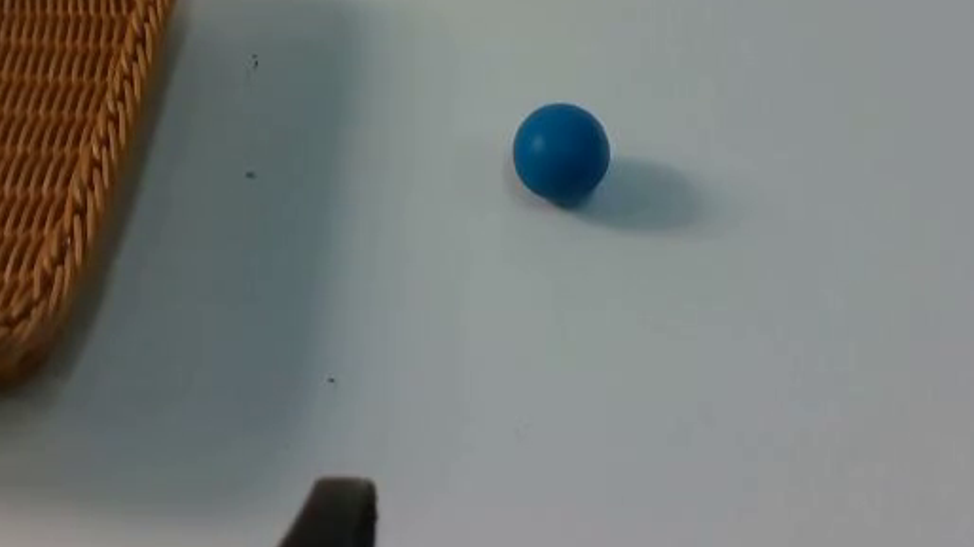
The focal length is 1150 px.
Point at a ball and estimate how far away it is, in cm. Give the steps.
Position in the image: (559, 150)
Opposite edges: (517, 128), (604, 176)
Apparent span = √((604 - 517)² + (176 - 128)²) = 99 px
True span ≈ 4.2 cm
Distance from the camera = focal length × true span / apparent span = 1150 × 4.2 / 99 = 48.8 cm
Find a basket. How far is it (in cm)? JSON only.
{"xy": [122, 146], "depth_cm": 44.8}
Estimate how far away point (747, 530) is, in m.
0.41
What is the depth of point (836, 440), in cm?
43.4
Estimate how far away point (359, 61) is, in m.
0.56
